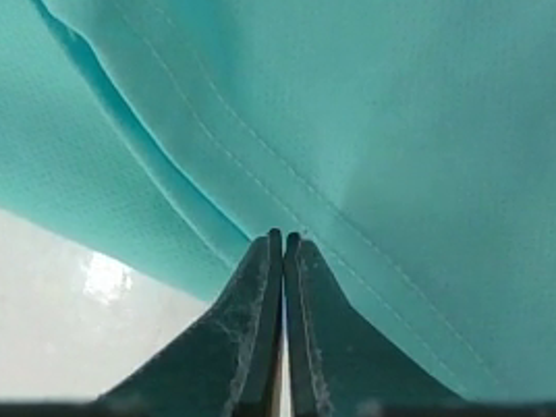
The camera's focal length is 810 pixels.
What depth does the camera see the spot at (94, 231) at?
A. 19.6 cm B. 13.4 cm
A
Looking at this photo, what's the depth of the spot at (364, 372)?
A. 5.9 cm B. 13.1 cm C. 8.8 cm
C
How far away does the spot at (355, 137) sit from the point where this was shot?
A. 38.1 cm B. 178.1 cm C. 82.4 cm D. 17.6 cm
D
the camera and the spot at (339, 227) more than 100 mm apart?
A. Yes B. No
A
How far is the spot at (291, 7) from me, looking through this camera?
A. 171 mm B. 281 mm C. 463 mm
A
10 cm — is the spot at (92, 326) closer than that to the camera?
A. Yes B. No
B
